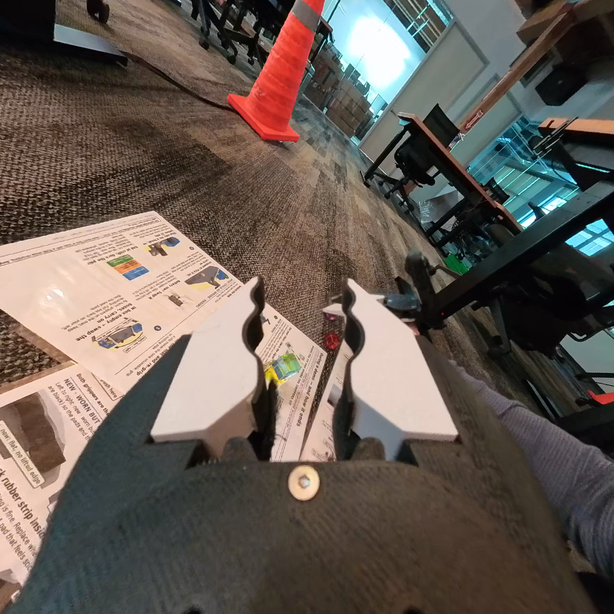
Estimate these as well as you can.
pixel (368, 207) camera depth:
1.95m
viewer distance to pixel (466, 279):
0.82m
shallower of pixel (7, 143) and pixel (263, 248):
Pixel (7, 143)
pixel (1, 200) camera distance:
0.33m
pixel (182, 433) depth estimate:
0.06m
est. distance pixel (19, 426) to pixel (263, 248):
0.50m
